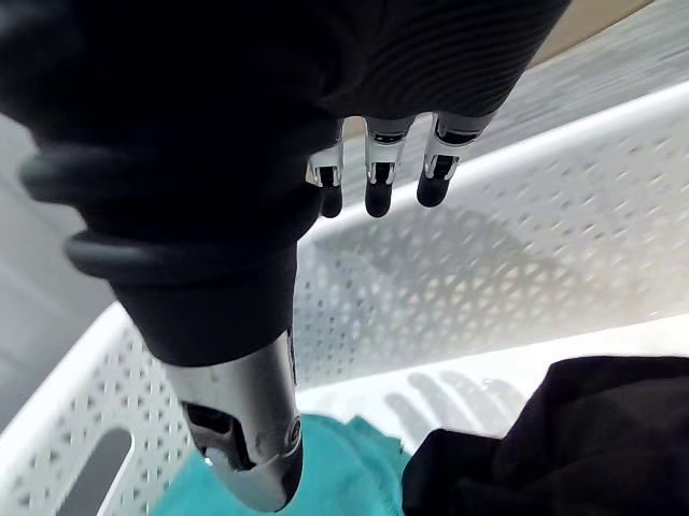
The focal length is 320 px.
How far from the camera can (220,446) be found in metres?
0.07

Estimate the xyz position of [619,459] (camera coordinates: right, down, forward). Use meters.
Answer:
(0.112, 0.075, 0.126)

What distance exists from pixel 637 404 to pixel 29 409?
0.30 metres

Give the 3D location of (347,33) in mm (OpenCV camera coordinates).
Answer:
(2, -36, 49)

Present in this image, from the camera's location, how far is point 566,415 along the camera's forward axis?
14.3 centimetres

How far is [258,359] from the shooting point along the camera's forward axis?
0.06 meters

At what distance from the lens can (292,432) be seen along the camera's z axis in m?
0.08

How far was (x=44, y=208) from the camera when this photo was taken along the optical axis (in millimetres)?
279

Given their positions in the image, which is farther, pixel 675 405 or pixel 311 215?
pixel 675 405

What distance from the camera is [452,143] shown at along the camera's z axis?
13.3cm

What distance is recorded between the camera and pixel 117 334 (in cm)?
21.2

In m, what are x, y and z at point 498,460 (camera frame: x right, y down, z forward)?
(0.080, 0.094, 0.159)

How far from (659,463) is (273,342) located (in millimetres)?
147

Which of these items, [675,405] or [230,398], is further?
[675,405]

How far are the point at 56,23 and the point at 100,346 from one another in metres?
0.22

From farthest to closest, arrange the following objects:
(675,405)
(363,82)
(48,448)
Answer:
(48,448) > (675,405) > (363,82)

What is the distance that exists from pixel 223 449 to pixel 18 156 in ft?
1.15

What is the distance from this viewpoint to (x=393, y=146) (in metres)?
0.15

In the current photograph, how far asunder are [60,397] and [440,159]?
243 mm

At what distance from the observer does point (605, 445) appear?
0.436ft

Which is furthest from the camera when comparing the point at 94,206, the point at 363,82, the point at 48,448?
the point at 48,448

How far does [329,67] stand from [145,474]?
0.893 feet
